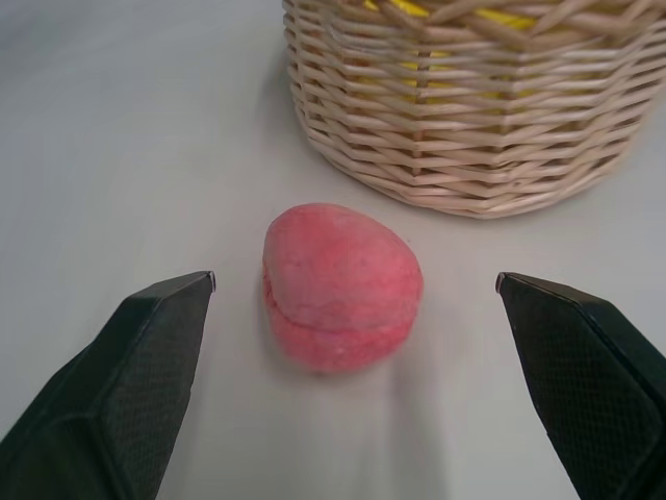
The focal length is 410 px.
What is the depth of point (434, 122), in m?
0.174
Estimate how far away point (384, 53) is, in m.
0.163
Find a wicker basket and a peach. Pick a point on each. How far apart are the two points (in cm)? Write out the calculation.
Wicker basket: pixel (468, 103), depth ≈ 16.3 cm
Peach: pixel (341, 286), depth ≈ 13.1 cm
Offset across the image ≈ 8.7 cm
Depth offset = 16.3 - 13.1 = 3.2 cm
Total distance = √(offset across the image² + depth offset²) = √(8.7² + 3.2²) = 9.3 cm
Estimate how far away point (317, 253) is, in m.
0.133
